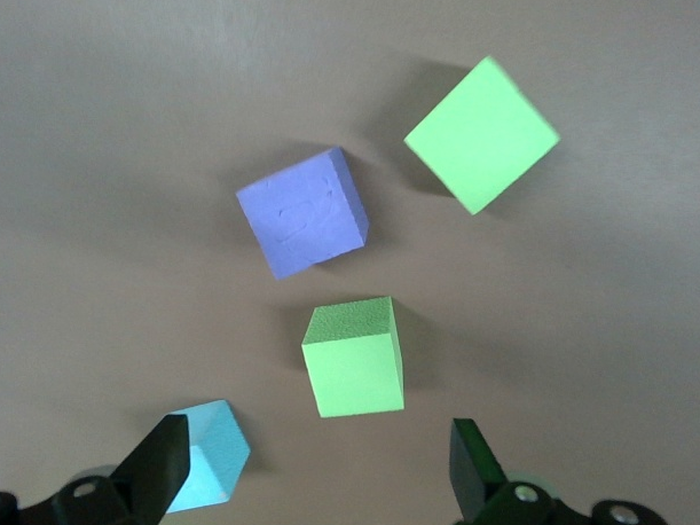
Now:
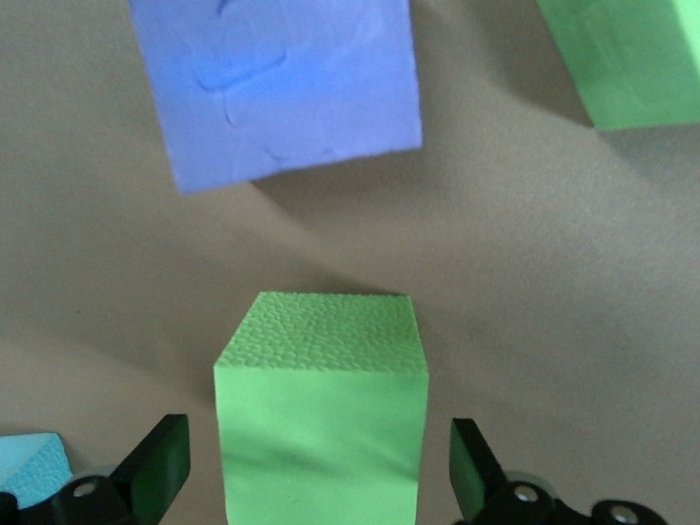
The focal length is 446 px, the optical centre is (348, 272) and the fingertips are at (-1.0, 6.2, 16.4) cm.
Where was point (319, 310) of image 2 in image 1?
[344, 312]
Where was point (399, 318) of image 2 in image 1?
[382, 309]
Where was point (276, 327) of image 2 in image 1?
[325, 324]
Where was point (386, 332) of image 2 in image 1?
[375, 317]
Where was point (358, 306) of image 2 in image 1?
[363, 306]
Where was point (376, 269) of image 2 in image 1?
[371, 286]
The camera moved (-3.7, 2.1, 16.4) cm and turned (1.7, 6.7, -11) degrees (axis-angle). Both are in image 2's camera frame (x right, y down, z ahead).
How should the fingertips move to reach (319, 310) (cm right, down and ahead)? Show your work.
Match in image 1: (344, 312)
Lens distortion: small
Corrected for the turn = (344, 312) rotated by (-1.7, -6.7, 11) degrees = (283, 319)
Disparity in x = 283 − 319 = -36 px
Pixels from centre = 283 − 348 = -65 px
Depth = (focal length × move right − pixels from centre × move ahead) / disparity = (446 × (-3.7) − (-65) × 16.4) / (-36) = (-1650.2 − (-1066)) / (-36) = -584.2 / (-36) = 16.2 cm
Right of the camera = (x − centre x) × depth / focal length = (319 − 348) × 16.2 / 446 = -1.1 cm
Down from the camera = (y − centre y) × depth / focal length = (310 − 272) × 16.2 / 446 = 1.4 cm
Offset = (right, down, depth) − fingertips = (-1.1, 1.4, 16.2) − (-1.0, 6.2, 16.4) = (-0.1, -4.8, -0.2) cm
If I closed now, would that point be between the fingertips? no
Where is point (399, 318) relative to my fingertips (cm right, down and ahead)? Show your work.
Match in image 1: (382, 309)
Lens distortion: small
Corrected for the turn = (382, 309) rotated by (-1.7, -6.7, 11) degrees = (321, 323)
Disparity in x = 321 − 399 = -78 px
Pixels from centre = 321 − 348 = -27 px
Depth = (focal length × move right − pixels from centre × move ahead) / disparity = (446 × (-3.7) − (-27) × 16.4) / (-78) = (-1650.2 − (-442.8)) / (-78) = -1207.4 / (-78) = 15.5 cm
Right of the camera = (x − centre x) × depth / focal length = (399 − 348) × 15.5 / 446 = 1.8 cm
Down from the camera = (y − centre y) × depth / focal length = (318 − 272) × 15.5 / 446 = 1.6 cm
Offset = (right, down, depth) − fingertips = (1.8, 1.6, 15.5) − (-1.0, 6.2, 16.4) = (2.8, -4.6, -0.9) cm
If I closed now, would that point be between the fingertips? no
